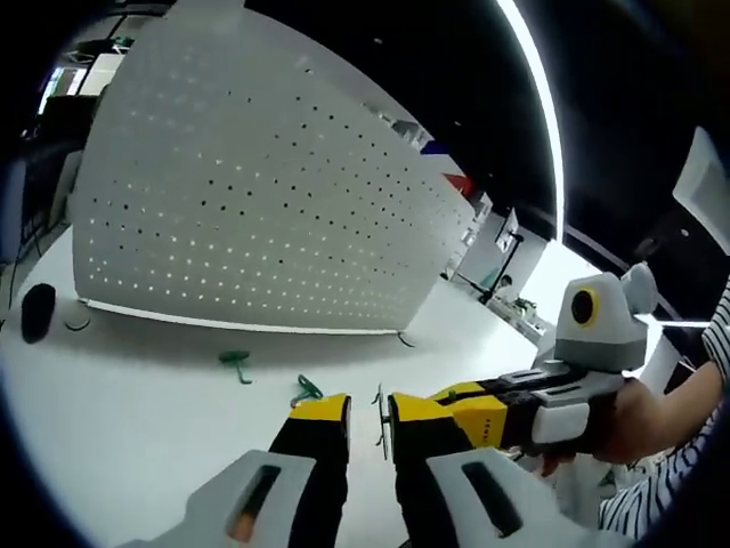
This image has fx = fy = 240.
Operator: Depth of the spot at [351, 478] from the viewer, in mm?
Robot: 204
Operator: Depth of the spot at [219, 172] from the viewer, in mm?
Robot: 216
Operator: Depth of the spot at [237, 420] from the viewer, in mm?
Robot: 205
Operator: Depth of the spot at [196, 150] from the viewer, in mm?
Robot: 185
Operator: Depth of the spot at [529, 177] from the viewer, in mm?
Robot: 3069
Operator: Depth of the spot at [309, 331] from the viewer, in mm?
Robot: 433
